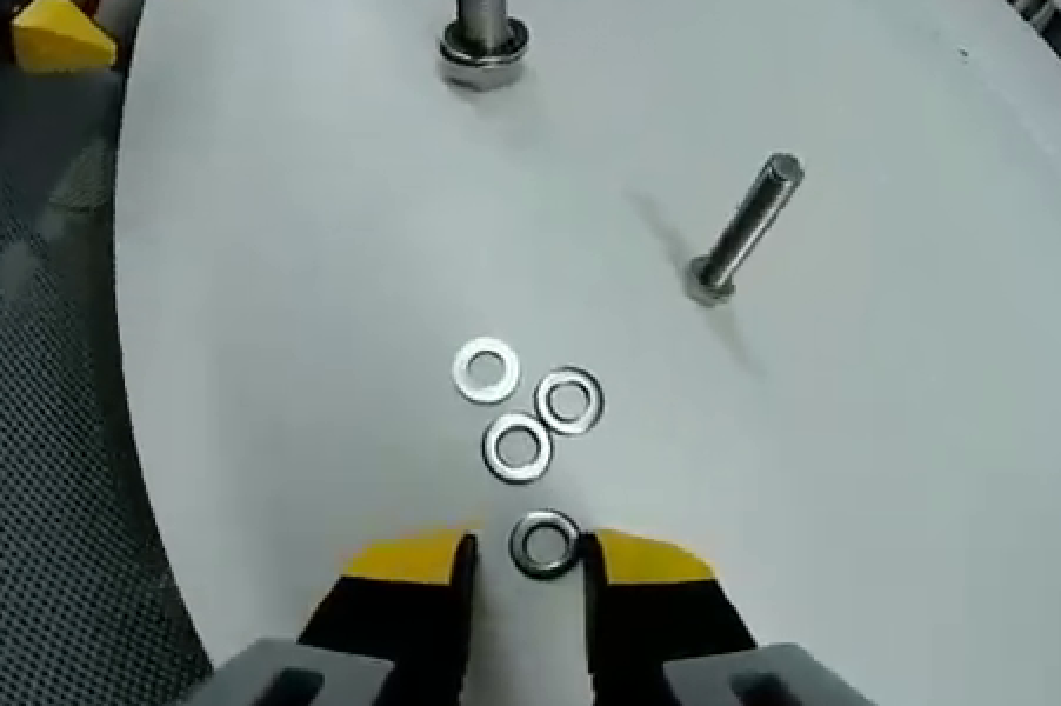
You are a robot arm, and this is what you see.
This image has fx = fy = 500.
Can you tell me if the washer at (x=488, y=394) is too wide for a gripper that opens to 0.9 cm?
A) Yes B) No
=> A)
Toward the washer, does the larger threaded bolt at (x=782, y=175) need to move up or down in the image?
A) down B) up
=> A)
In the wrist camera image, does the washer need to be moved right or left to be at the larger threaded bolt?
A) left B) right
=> B)
